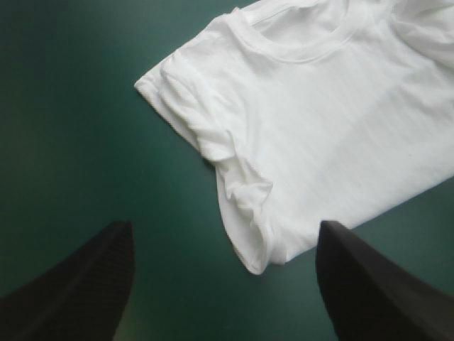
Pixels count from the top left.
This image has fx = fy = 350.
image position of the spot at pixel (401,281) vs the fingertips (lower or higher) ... lower
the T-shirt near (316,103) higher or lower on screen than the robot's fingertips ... higher
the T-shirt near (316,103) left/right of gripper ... right
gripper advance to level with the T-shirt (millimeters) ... 301
